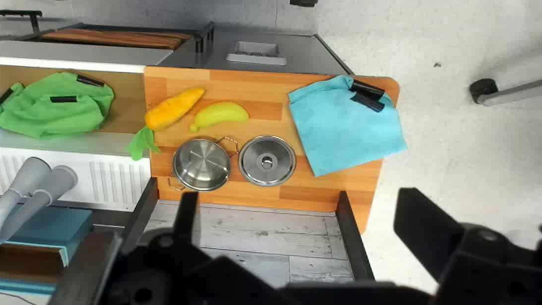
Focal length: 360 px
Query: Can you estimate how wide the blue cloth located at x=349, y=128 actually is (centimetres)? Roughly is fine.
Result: 14 centimetres.
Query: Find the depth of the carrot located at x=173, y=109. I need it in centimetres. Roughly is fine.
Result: 56 centimetres.
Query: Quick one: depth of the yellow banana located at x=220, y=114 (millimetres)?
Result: 560 millimetres.
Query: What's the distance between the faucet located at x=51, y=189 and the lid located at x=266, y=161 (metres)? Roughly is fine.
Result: 0.36 metres.
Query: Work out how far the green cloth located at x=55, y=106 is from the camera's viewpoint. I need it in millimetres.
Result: 669 millimetres.
